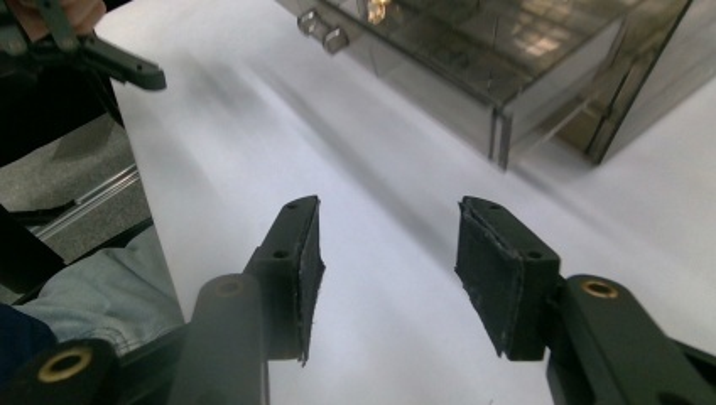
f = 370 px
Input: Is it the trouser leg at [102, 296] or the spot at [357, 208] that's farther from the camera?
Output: The trouser leg at [102, 296]
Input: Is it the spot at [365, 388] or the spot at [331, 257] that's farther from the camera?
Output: The spot at [331, 257]
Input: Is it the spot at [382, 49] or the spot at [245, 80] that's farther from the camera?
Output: The spot at [245, 80]
